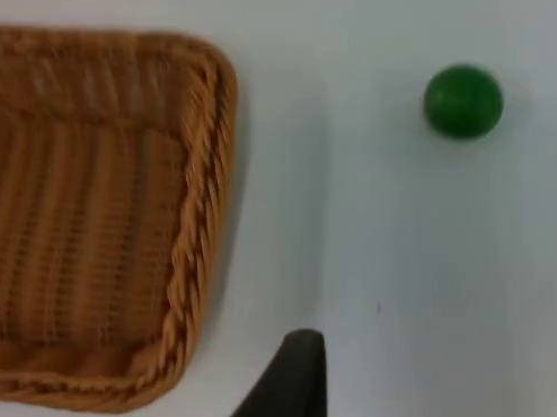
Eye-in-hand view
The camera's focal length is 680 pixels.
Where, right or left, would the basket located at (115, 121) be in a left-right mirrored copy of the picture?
Right.
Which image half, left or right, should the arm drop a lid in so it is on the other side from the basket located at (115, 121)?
Right.
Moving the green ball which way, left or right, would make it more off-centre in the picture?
Right.
